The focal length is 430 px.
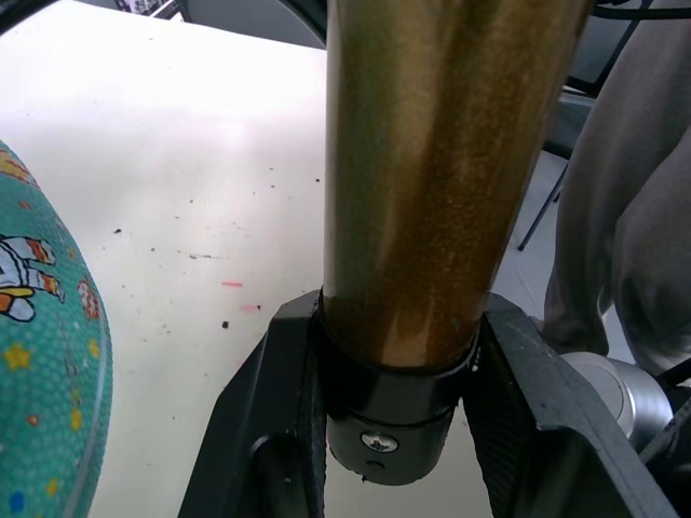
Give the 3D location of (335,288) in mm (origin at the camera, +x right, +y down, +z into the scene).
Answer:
(-1, 5, 67)

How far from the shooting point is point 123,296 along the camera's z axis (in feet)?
0.70

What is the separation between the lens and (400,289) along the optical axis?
6.0 centimetres

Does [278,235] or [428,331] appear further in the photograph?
[278,235]

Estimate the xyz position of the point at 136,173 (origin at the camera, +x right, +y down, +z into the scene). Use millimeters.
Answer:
(-140, -57, 289)

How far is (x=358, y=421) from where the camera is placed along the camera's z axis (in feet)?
0.25

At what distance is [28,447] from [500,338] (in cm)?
7.6

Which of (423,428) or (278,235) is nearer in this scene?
(423,428)

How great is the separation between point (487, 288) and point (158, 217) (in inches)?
9.48

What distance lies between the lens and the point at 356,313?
65mm

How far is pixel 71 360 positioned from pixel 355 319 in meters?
0.06

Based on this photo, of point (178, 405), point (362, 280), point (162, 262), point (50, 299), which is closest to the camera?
point (362, 280)

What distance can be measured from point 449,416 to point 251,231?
0.694ft

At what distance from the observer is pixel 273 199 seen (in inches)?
11.78

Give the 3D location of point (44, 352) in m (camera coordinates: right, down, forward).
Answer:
(-0.053, 0.017, 0.075)

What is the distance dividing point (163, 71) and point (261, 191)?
8.39 inches

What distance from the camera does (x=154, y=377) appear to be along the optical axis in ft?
0.61

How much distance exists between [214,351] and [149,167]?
0.525 feet

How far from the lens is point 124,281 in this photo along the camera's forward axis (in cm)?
22.1

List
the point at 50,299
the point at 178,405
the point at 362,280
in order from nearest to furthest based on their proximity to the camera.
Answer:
1. the point at 362,280
2. the point at 50,299
3. the point at 178,405

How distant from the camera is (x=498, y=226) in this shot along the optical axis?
0.06 m

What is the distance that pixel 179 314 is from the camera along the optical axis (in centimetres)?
21.3
